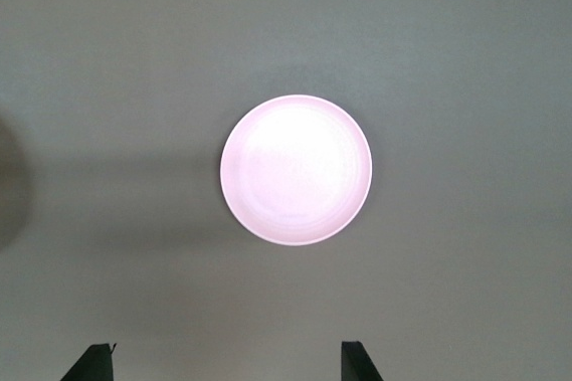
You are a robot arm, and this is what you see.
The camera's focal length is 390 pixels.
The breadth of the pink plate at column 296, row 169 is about 20.0 cm.
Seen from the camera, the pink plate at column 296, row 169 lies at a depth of 52.4 cm.
